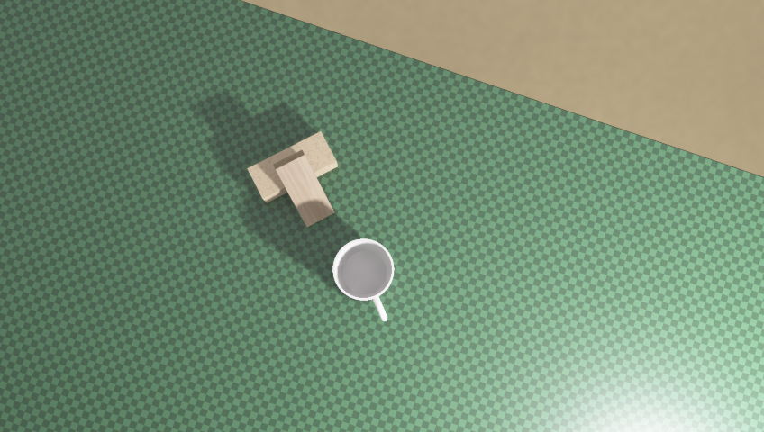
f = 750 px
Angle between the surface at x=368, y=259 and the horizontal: 0 degrees
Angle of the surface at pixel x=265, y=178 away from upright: 90 degrees
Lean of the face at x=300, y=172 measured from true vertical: 52 degrees
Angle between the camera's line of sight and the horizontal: 83 degrees
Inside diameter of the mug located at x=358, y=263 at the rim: 8 centimetres
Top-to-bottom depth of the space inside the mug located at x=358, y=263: 9 centimetres
